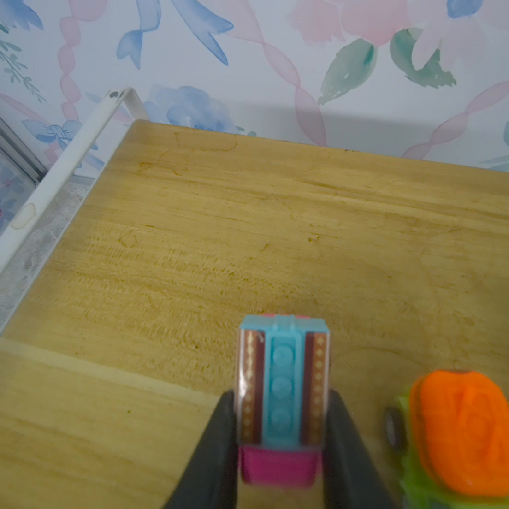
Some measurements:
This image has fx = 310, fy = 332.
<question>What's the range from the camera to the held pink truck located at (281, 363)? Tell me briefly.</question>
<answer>About 8.2 centimetres.</answer>
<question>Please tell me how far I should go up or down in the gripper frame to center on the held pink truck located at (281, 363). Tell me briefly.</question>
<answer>Roughly 2.2 centimetres up.</answer>
